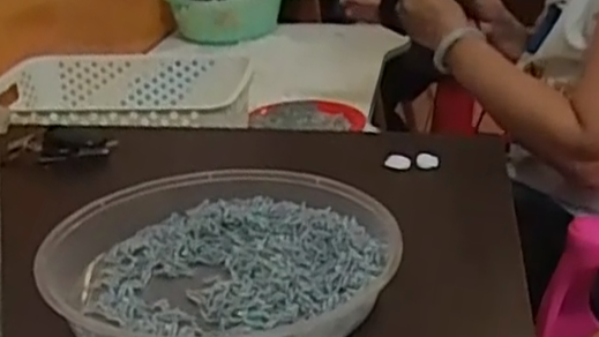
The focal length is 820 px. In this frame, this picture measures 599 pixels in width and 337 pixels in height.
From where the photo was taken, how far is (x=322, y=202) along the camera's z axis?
63.1cm

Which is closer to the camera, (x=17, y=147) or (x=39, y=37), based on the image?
(x=17, y=147)

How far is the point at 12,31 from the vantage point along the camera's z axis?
5.821ft

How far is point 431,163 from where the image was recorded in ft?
2.457

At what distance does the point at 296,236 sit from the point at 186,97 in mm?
559

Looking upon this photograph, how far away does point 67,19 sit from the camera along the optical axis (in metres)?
1.707

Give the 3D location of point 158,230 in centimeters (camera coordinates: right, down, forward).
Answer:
(-10.7, 4.7, 63.2)

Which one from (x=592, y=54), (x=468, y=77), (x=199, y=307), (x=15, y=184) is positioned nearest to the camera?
(x=199, y=307)

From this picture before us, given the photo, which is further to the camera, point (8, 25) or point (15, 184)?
point (8, 25)

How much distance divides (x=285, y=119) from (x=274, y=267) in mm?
623

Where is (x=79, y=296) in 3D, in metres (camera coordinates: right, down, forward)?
(-0.142, 0.082, 0.541)

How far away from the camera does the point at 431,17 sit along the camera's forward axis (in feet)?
3.443

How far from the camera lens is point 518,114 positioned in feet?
3.374

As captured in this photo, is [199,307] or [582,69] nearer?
[199,307]

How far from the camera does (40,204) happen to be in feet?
2.536

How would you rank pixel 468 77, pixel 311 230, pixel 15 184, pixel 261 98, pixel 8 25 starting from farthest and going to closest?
1. pixel 8 25
2. pixel 261 98
3. pixel 468 77
4. pixel 15 184
5. pixel 311 230

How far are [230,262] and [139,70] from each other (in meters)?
0.590

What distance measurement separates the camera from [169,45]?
169.0 centimetres

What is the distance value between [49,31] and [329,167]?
45.86 inches

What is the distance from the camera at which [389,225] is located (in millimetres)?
578

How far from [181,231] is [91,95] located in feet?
1.882

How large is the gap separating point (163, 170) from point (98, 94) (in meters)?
0.359

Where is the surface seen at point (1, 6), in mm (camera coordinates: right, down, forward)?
(-607, -331, 1718)
